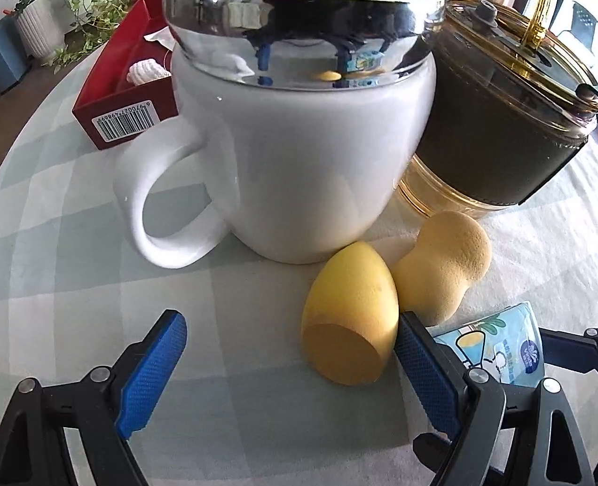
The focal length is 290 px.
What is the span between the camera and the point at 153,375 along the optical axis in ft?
0.25

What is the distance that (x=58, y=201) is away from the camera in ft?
0.49

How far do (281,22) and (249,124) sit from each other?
0.03m

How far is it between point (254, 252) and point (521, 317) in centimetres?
13.7

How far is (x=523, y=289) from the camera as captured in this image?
0.14 m

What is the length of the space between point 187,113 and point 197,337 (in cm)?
9.9

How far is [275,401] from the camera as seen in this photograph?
0.12 metres

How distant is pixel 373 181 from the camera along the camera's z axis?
0.274 feet

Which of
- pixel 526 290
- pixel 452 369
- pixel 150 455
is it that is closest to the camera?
pixel 452 369

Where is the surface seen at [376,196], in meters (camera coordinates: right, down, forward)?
(0.026, -0.016, 0.095)

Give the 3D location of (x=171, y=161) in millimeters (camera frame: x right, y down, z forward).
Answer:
(-33, -21, 68)

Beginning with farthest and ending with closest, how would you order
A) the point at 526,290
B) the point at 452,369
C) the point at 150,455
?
the point at 526,290, the point at 150,455, the point at 452,369

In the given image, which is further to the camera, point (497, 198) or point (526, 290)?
point (526, 290)

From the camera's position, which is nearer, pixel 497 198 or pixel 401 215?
pixel 497 198

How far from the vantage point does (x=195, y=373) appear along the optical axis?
11.8cm

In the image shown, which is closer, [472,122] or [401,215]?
[472,122]

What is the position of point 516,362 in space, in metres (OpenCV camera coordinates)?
(0.100, 0.055, 0.097)

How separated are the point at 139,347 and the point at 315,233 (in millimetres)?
73

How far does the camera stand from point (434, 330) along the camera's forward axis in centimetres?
12.9

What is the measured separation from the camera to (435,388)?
2.88 inches

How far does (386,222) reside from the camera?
152mm

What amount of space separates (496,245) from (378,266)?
9.9 cm

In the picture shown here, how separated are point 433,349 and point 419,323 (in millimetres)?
17
